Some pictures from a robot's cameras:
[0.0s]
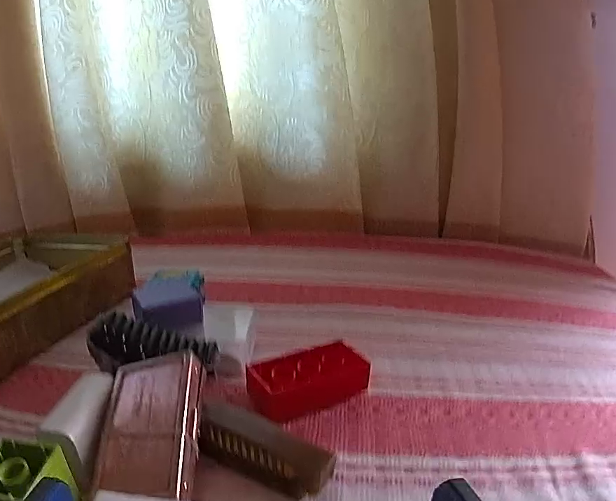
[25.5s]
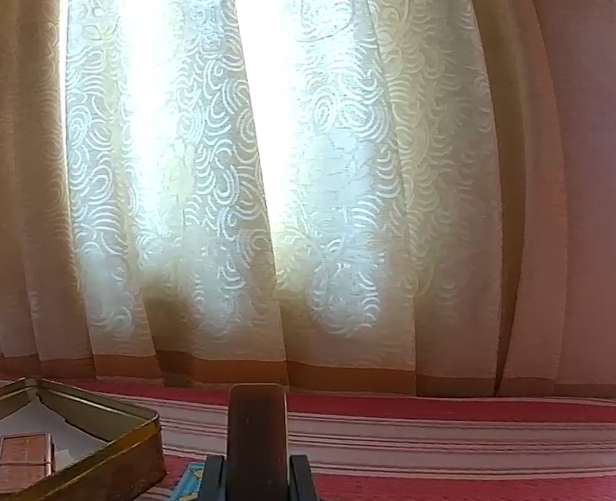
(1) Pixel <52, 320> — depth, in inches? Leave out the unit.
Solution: 19
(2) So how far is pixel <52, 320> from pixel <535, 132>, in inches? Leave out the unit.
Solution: 25
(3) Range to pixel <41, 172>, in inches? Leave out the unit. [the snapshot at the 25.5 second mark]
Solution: 18
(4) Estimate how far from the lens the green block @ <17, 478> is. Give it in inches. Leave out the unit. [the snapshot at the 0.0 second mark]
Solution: 5
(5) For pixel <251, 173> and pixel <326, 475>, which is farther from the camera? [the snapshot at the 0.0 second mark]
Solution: pixel <251, 173>
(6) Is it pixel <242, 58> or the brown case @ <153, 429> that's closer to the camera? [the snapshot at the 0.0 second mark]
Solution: brown case @ <153, 429>
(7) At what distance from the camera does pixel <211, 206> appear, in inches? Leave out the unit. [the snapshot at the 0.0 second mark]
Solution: 22
